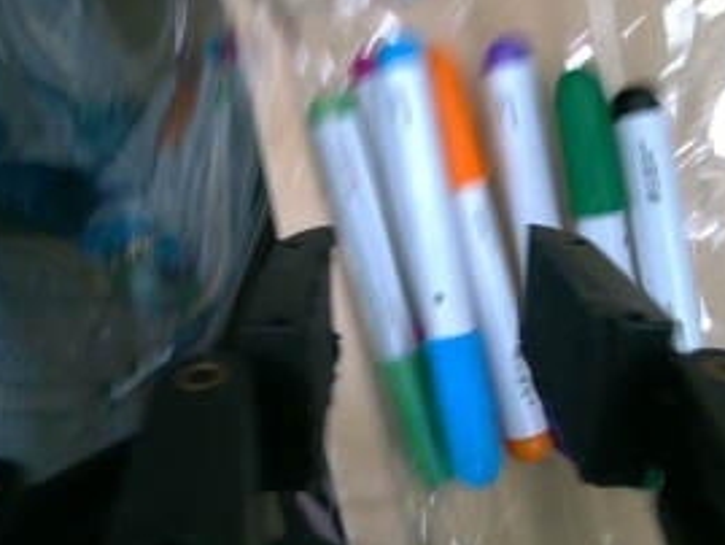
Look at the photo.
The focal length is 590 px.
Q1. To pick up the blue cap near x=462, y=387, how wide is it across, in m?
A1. 0.017 m

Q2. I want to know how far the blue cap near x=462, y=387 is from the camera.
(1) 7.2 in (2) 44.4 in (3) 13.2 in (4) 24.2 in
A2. 1

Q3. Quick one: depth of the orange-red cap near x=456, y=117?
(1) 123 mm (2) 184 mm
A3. 2

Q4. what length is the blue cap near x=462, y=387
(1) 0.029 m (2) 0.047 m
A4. 2

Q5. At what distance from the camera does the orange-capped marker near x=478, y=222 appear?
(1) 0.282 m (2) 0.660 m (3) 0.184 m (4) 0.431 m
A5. 3

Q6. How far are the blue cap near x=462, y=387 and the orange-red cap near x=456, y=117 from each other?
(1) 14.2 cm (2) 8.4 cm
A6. 2

